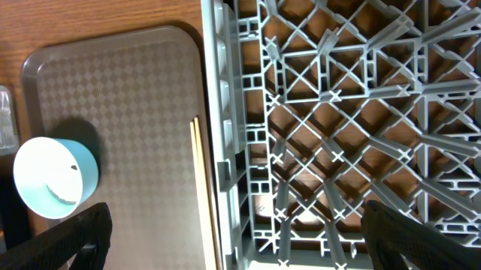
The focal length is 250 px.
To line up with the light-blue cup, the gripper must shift left.
